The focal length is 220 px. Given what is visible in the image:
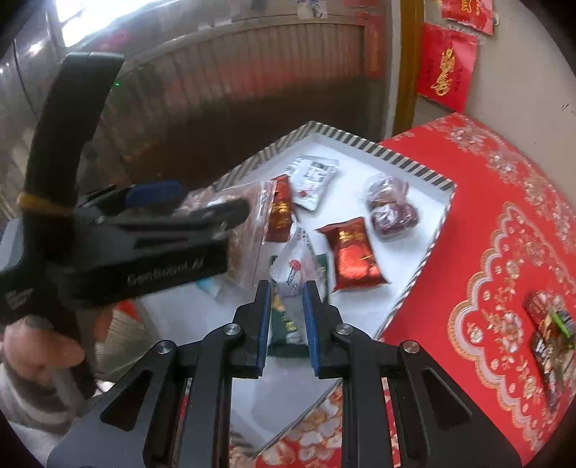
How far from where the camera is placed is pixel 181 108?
30.7 centimetres

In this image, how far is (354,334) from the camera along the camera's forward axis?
73 millimetres

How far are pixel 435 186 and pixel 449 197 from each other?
22 mm

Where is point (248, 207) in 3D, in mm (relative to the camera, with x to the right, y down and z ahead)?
(-26, -20, 153)

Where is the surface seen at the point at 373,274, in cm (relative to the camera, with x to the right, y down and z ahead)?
(7.2, 3.3, 17.1)

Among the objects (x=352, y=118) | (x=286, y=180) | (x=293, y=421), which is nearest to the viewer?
(x=293, y=421)

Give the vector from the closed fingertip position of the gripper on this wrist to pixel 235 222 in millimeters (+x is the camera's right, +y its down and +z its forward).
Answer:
(-33, -45, 11)

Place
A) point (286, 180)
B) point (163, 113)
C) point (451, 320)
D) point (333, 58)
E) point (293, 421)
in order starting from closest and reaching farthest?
point (293, 421) → point (451, 320) → point (286, 180) → point (163, 113) → point (333, 58)

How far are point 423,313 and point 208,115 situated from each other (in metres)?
0.433

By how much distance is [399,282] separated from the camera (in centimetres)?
18.2

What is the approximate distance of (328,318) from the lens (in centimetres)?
8.5

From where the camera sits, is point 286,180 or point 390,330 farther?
point 286,180

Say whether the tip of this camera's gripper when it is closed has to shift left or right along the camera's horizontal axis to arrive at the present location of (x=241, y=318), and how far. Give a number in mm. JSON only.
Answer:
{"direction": "left", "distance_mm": 19}

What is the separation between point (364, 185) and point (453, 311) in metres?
0.178

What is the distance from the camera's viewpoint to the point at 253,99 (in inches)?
14.55

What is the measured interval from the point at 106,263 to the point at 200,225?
4.8 cm

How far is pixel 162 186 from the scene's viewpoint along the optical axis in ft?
0.567

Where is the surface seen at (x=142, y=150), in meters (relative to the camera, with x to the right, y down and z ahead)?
(-0.252, -0.150, 0.312)

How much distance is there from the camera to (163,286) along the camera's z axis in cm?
8.0

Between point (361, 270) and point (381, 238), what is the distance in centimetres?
5.9

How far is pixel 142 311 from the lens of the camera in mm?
194

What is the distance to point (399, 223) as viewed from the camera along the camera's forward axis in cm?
18.8

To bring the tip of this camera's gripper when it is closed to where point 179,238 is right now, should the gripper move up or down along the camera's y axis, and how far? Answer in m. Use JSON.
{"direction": "up", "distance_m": 0.035}

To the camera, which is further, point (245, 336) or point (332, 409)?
point (332, 409)

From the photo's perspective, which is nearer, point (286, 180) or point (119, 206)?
point (119, 206)

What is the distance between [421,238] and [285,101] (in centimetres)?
38.0

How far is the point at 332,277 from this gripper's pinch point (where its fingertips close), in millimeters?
75
